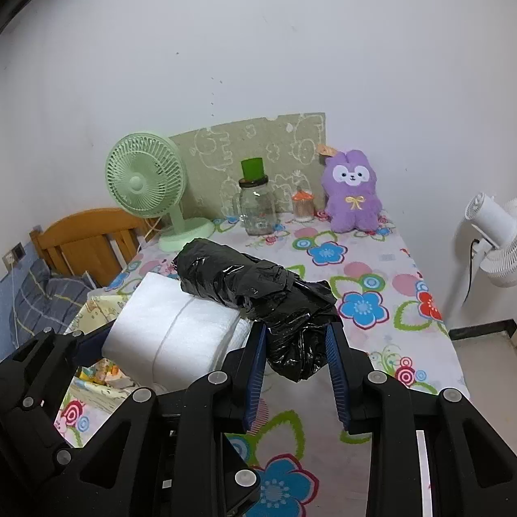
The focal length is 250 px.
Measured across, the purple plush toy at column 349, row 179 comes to 120 mm.
